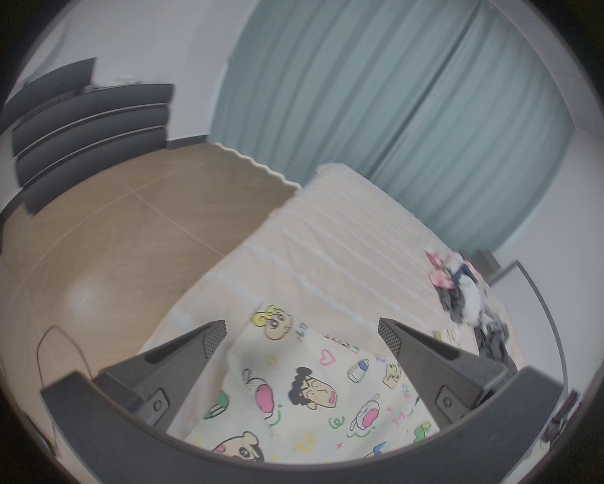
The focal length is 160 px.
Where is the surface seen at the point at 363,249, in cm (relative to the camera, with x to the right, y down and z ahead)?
(15.8, 1.9, 40.2)

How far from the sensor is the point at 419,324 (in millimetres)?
294

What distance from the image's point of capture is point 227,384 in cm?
12.0

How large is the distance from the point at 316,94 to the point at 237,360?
1524 mm

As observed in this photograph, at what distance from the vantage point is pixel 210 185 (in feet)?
3.240

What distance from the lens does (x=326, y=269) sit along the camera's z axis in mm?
297

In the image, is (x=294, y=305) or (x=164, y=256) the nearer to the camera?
(x=294, y=305)

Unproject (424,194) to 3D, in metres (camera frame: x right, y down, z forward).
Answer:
(1.043, -0.401, 1.168)

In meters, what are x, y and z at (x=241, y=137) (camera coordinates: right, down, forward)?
(-0.581, -0.999, 1.365)

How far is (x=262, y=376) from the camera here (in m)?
0.137

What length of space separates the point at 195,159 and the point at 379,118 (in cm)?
149.6

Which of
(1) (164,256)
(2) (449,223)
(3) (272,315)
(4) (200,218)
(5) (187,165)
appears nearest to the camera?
(3) (272,315)

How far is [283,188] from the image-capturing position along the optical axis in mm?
1367

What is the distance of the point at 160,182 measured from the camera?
31.60 inches

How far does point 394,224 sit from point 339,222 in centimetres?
37.3

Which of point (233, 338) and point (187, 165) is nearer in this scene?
point (233, 338)

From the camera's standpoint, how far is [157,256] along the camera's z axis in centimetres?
53.6

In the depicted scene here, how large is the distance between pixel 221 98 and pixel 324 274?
1.783 metres

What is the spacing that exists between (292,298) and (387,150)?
1352 millimetres

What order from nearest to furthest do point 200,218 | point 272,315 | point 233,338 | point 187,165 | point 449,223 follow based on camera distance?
point 233,338, point 272,315, point 200,218, point 187,165, point 449,223

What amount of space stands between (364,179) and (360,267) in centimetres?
85.9

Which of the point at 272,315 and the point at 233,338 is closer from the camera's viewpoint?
the point at 233,338

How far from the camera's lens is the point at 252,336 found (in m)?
0.167
